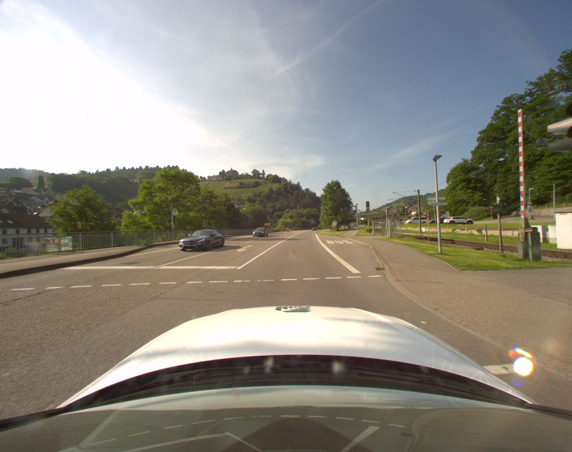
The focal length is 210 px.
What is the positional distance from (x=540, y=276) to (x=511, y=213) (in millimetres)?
85357

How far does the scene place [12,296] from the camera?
495cm

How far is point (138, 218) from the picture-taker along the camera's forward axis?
29.0 meters

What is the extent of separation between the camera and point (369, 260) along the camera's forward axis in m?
9.35

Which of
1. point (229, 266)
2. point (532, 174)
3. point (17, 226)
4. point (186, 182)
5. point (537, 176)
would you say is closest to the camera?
point (229, 266)

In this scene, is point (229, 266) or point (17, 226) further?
point (17, 226)

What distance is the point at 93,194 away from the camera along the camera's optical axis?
20.4m

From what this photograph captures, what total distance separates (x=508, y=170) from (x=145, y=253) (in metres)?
88.9

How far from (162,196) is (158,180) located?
424 cm

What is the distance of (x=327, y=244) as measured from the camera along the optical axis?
1821 centimetres

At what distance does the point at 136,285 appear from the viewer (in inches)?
229

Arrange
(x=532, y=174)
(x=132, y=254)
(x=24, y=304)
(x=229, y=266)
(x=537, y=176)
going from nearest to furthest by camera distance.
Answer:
(x=24, y=304) < (x=229, y=266) < (x=132, y=254) < (x=537, y=176) < (x=532, y=174)

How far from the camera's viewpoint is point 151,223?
26.8 m

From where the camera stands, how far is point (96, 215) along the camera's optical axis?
2067cm

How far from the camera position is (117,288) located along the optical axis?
5.50m

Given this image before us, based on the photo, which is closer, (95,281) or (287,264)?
(95,281)

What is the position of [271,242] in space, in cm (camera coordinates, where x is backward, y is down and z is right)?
(-2220, 180, -189)

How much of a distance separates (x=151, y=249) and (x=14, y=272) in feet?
30.6

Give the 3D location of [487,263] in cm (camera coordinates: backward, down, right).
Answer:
(-793, 143, 731)

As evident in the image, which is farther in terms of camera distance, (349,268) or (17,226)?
(17,226)

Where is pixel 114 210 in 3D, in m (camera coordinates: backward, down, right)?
(-20.85, -1.35, -17.08)

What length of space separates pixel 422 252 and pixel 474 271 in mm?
3792

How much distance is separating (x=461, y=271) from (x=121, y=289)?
997 cm
